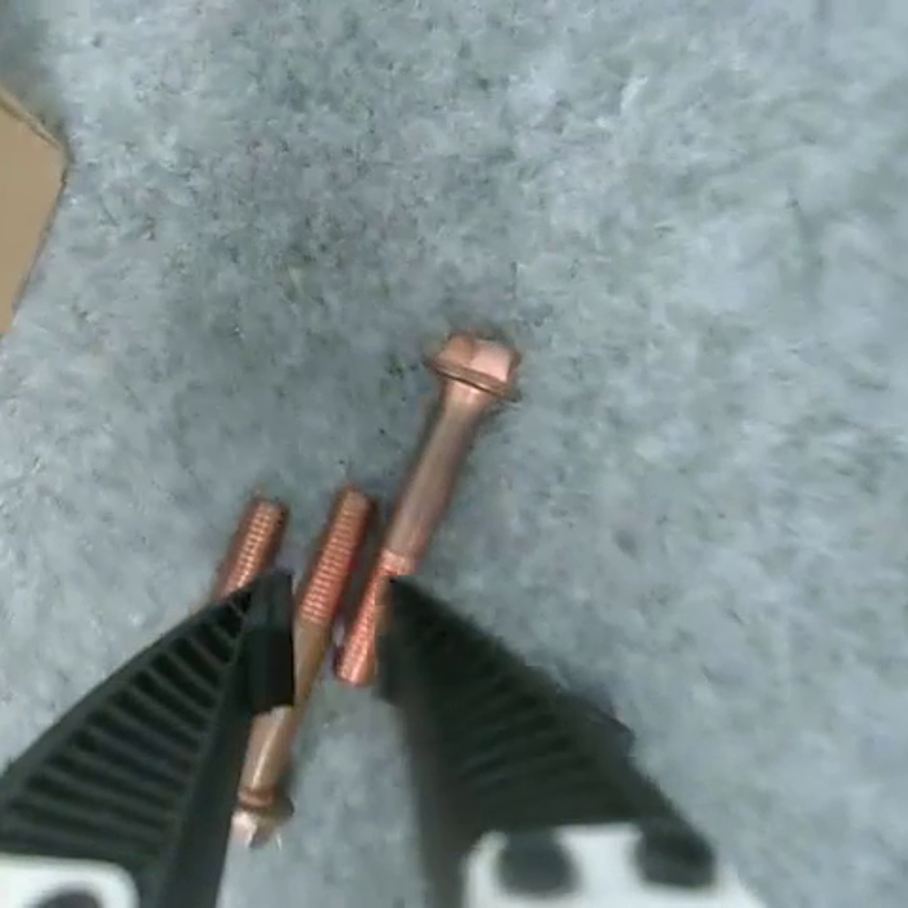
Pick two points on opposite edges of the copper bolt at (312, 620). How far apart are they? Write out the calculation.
True size ≈ 7.3 cm
Edges: (251, 844), (349, 489)
Size in pixels = √((349 − 251)² + (844 − 489)²) = 368 px
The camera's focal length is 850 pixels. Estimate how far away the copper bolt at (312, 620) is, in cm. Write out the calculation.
Distance from the camera = focal length × true size ÷ size in pixels = 850 × 7.3 ÷ 368 = 16.9 cm
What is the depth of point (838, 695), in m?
0.165
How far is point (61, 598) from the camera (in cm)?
19.4
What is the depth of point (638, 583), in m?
0.172
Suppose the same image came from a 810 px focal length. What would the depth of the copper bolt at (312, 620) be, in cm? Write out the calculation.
Distance from the camera = focal length × true size ÷ size in pixels = 810 × 7.3 ÷ 368 = 16.1 cm
